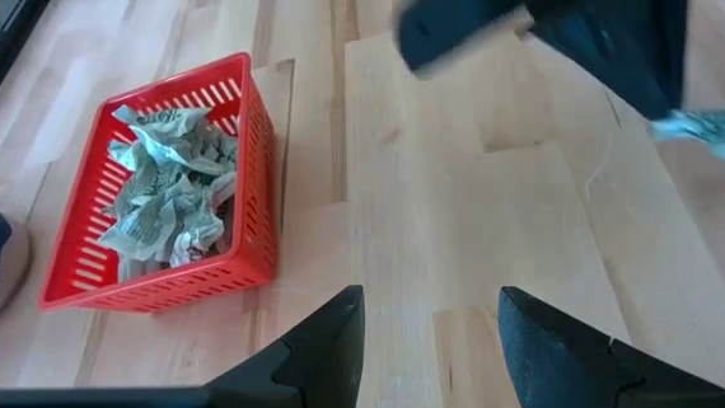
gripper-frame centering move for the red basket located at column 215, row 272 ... 9.9 cm left, then 3.2 cm down
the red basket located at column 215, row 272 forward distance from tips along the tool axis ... 8.6 cm
